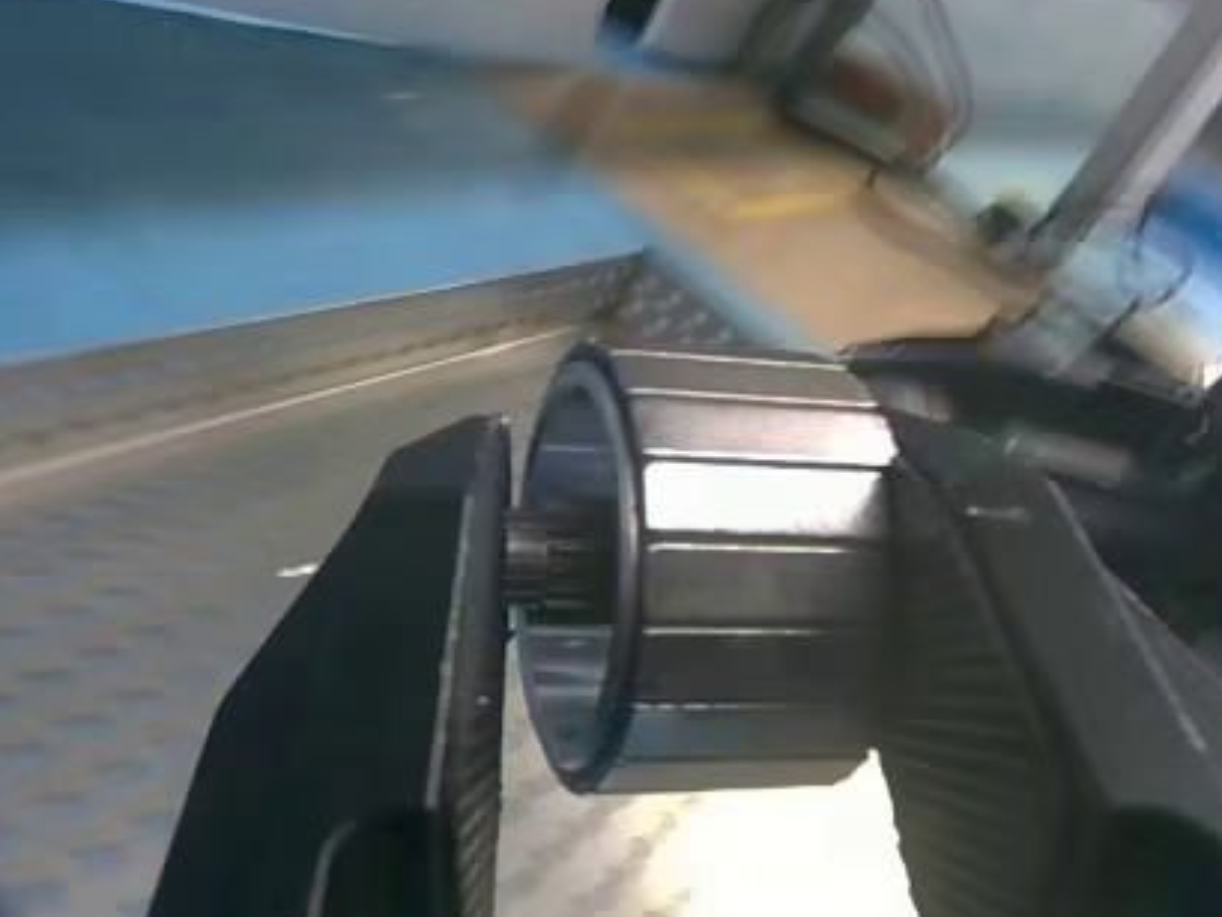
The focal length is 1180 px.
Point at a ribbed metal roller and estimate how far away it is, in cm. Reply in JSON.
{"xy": [697, 533], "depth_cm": 8.3}
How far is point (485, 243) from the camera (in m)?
0.571
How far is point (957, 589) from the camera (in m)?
0.074
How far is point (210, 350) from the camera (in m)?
0.353
